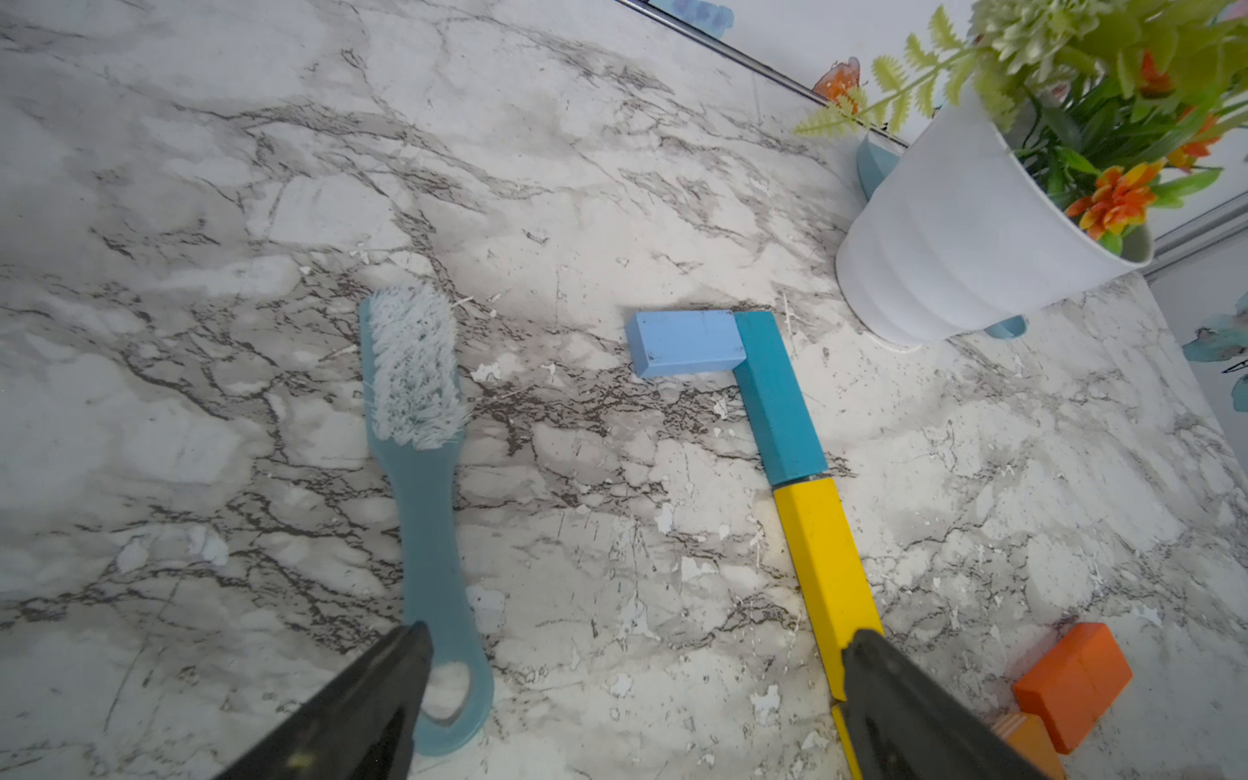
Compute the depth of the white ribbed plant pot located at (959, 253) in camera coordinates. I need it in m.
0.233 metres

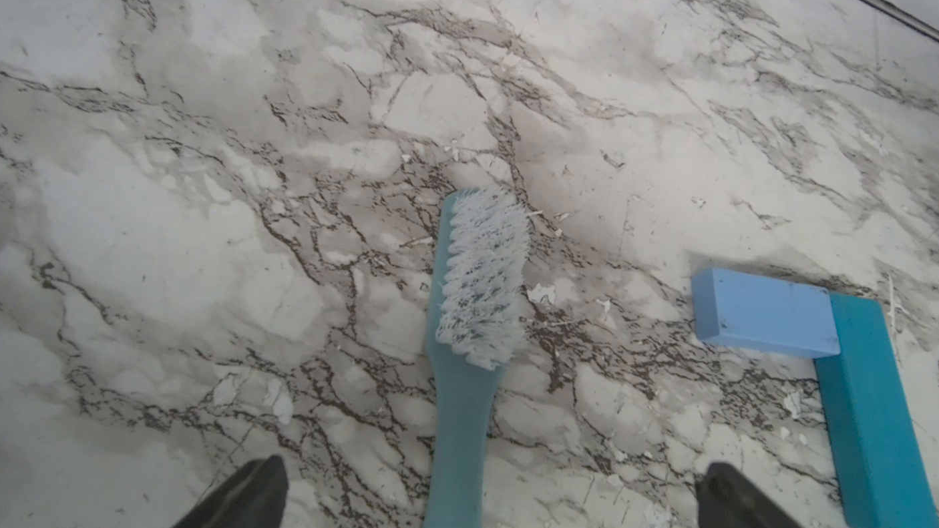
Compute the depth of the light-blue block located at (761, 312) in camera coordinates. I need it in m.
0.197 metres

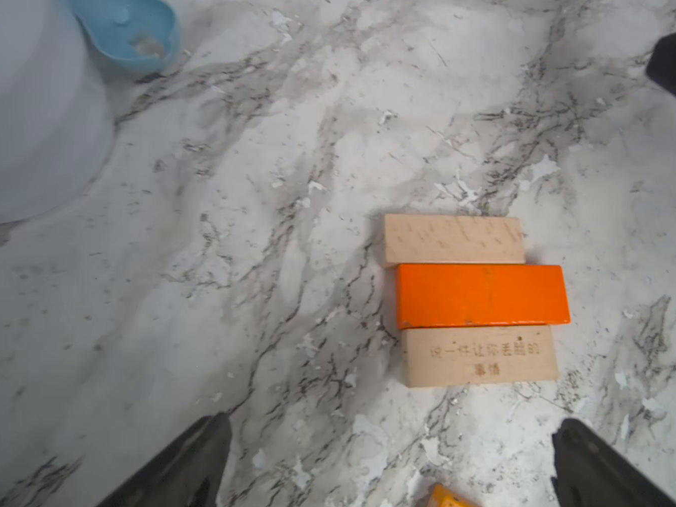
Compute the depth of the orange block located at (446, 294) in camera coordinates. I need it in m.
0.170 metres

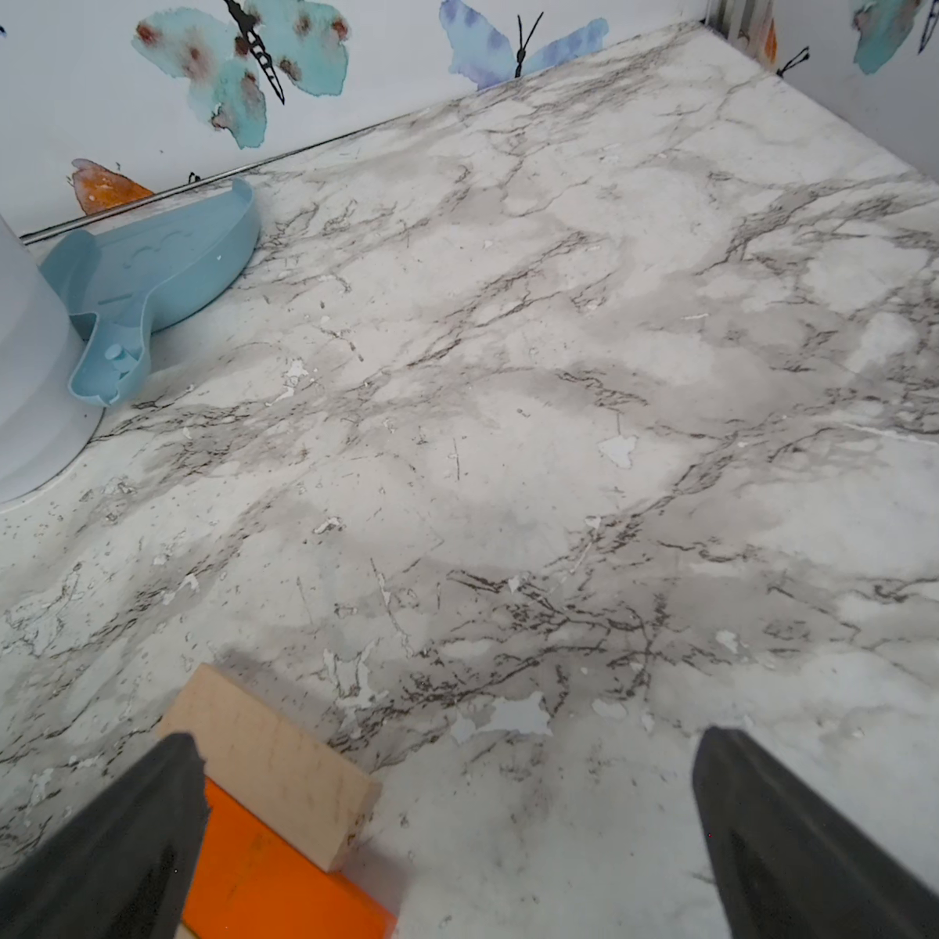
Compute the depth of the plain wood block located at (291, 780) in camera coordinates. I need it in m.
0.165 metres

